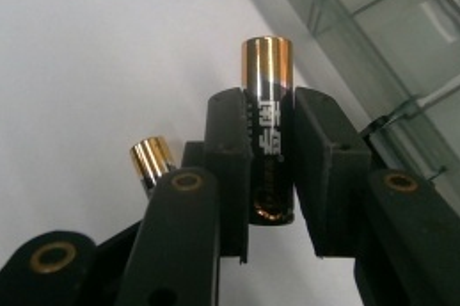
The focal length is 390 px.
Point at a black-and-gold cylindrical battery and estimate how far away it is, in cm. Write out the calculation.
Location: (267, 50)
Endpoints: (267, 38), (267, 225)
Size in pixels = 225 - 38 = 187 px
Actual size ≈ 4.7 cm
Depth = focal length · actual size / size in pixels = 390 · 4.7 / 187 = 9.8 cm
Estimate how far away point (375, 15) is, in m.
0.162
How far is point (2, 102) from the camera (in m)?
0.167
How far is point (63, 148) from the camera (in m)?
0.159
